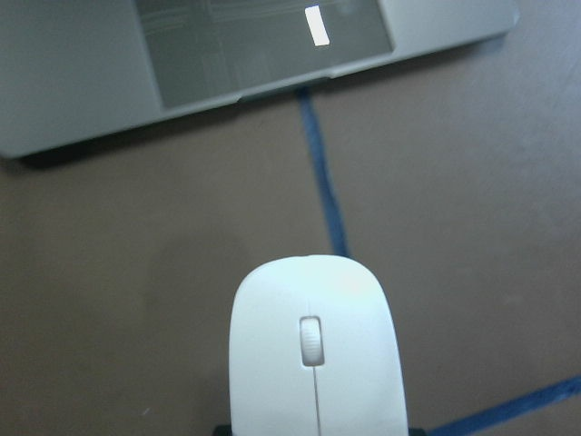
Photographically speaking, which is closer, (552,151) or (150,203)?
(150,203)

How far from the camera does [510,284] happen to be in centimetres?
24.0

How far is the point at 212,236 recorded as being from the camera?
223 mm

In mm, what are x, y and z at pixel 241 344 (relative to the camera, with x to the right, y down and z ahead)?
(-15, 37, 126)

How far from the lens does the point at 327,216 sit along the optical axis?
0.231m

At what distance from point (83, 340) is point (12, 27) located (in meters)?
0.165

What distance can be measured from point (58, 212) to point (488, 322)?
23.8 cm

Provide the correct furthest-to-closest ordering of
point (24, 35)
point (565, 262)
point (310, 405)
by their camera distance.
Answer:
point (565, 262)
point (24, 35)
point (310, 405)

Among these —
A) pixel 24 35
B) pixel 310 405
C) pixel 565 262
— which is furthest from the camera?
pixel 565 262

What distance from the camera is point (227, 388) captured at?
0.216 m

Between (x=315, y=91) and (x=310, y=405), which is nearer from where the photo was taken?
(x=310, y=405)

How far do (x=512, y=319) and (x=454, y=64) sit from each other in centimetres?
15.1

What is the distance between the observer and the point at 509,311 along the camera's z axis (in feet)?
0.781

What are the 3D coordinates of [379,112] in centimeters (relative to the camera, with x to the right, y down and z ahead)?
(5.1, -6.2, 24.0)

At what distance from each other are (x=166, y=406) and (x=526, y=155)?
244 millimetres

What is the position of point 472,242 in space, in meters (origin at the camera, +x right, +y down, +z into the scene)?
(0.103, 0.013, 0.239)

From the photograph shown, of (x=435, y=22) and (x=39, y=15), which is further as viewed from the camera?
(x=435, y=22)

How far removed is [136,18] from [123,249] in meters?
0.123

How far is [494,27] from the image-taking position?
9.91 inches

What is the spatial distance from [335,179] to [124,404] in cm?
15.9

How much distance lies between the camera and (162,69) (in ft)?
0.736

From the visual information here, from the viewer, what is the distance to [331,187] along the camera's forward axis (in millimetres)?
233

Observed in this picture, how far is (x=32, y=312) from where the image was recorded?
209 millimetres
